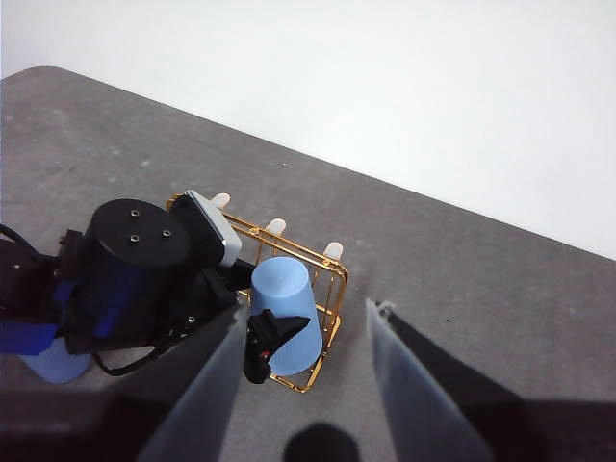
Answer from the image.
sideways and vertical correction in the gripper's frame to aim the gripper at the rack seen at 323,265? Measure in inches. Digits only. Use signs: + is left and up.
(-0.4, -5.5)
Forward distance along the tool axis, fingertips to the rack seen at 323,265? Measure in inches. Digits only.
13.1
